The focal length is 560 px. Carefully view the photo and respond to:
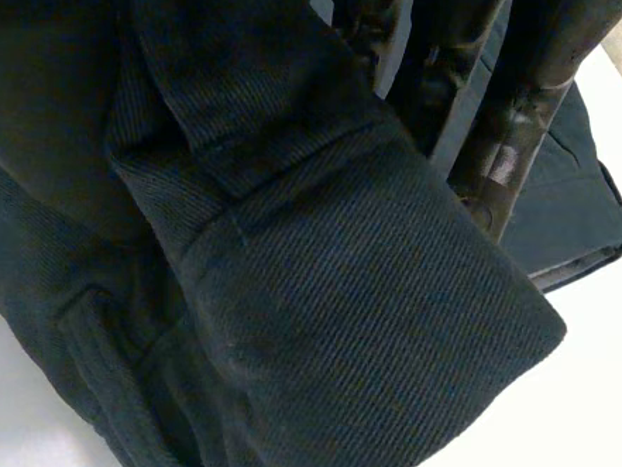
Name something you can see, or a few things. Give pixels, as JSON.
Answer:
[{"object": "cloth", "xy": [375, 339]}]

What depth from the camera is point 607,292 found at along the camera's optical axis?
360mm

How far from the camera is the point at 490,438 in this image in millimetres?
231

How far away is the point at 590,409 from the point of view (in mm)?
287

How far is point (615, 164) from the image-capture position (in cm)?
48.5

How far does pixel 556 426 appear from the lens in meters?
0.262

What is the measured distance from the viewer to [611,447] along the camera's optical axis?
0.926 ft

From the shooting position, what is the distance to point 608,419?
11.57 inches

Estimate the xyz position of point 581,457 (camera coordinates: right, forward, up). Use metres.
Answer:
(0.129, 0.264, -0.107)

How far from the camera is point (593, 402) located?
0.292 m
